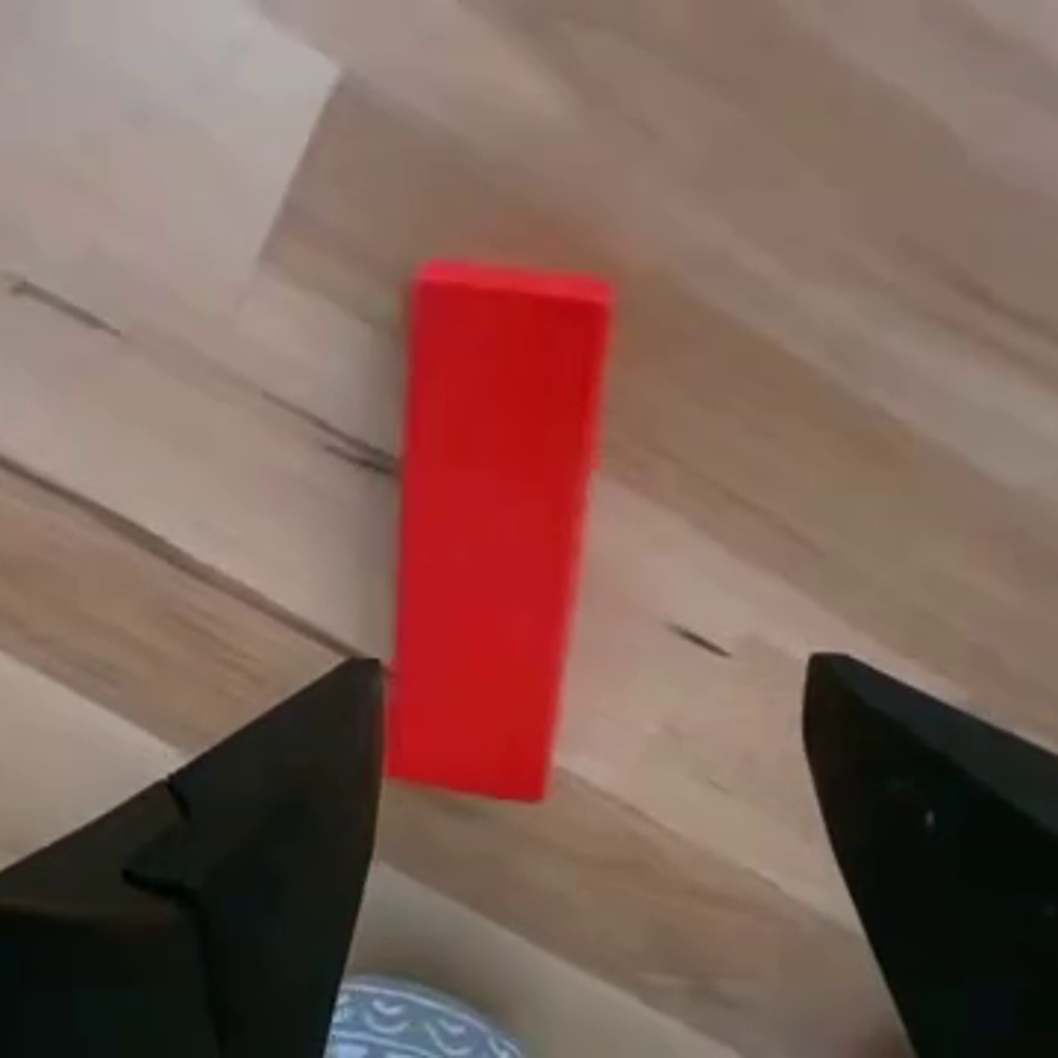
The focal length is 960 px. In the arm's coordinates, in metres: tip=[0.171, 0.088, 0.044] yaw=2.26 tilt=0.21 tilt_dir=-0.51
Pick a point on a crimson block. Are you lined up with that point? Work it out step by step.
Crimson block: at (495, 530)
Going straight down, the gripper lands at: (645, 492)
Gap right in the image ≈ -0.022 m
Gap up in the image ≈ 0.000 m
Image right, in the arm's axes = (cos(yaw), sin(yaw)) = (cos(2.26), sin(2.26)) = (-0.636, 0.772)
Image up, in the arm's axes = (-sin(yaw), cos(yaw)) = (-0.772, -0.636)
Move = gap right · image right + gap up · image up = -0.022 · (-0.636, 0.772) + 0.000 · (-0.772, -0.636) = (0.014, -0.017) m
Target = tip + move = (0.171, 0.088) + (0.014, -0.017) = (0.185, 0.071) m
Distance to move = √(0.014² + (-0.017)²) = 0.022 m
Lined up (within 0.02 m)? 0.022 ≥ 0.02, so no
